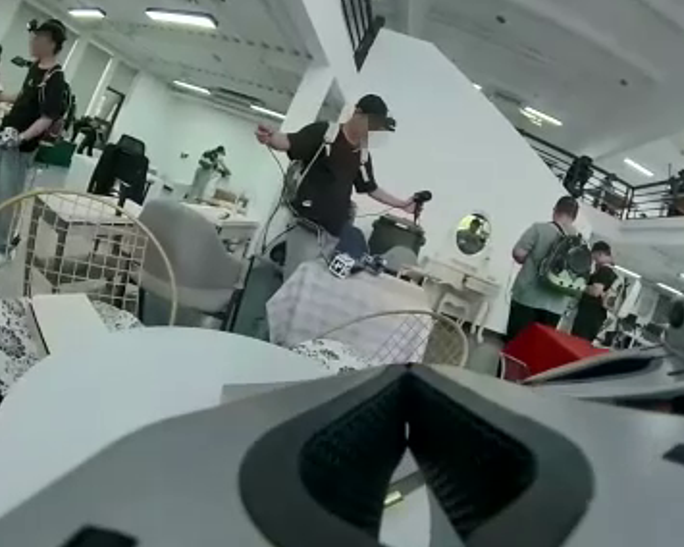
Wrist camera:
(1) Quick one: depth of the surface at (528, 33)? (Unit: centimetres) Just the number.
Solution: 389.6
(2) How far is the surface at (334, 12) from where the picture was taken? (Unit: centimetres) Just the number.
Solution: 215.2
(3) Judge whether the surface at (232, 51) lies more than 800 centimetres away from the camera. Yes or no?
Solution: No
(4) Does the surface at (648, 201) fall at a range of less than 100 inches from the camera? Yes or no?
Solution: No
